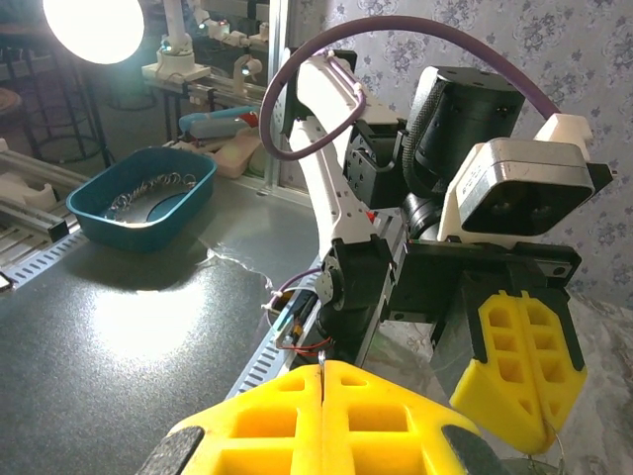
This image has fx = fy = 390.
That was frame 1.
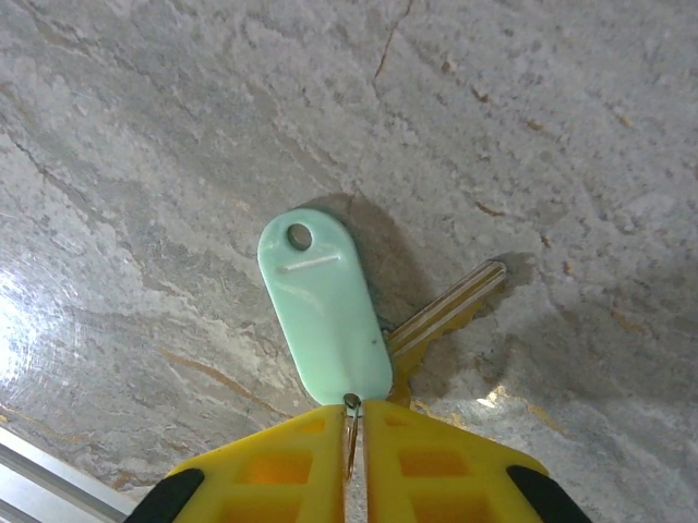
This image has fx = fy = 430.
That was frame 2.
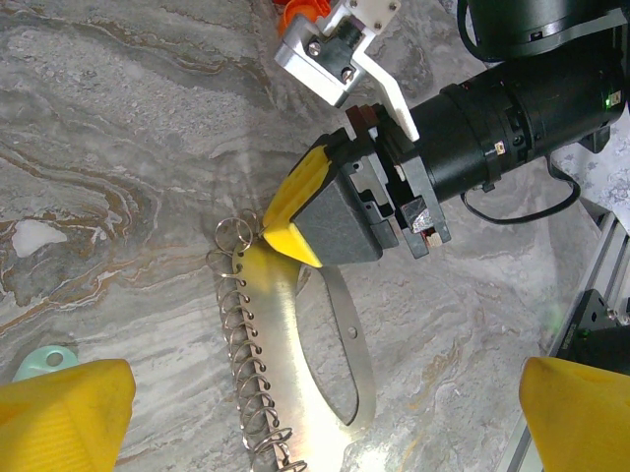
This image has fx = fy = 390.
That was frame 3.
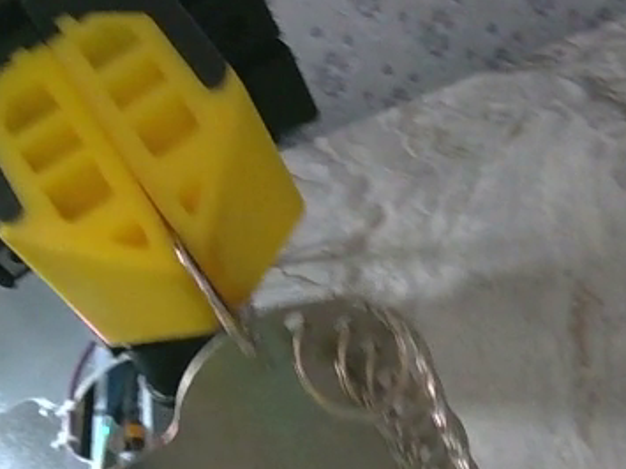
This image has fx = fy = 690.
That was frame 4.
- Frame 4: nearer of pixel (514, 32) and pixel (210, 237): pixel (210, 237)
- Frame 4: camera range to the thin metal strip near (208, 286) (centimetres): 11
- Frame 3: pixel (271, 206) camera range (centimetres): 25
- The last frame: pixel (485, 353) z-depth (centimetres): 42
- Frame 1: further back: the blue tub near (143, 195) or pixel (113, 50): blue tub near (143, 195)
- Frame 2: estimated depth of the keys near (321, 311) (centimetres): 9
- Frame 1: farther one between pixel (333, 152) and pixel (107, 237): pixel (107, 237)
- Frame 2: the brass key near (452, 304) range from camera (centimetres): 9
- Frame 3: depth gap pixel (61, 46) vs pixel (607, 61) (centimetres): 5
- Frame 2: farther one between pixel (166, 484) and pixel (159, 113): pixel (159, 113)
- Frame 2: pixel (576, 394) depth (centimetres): 9
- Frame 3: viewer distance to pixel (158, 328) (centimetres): 20
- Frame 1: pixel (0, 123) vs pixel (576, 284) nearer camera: pixel (576, 284)
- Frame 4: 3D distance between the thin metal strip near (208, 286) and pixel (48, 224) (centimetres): 3
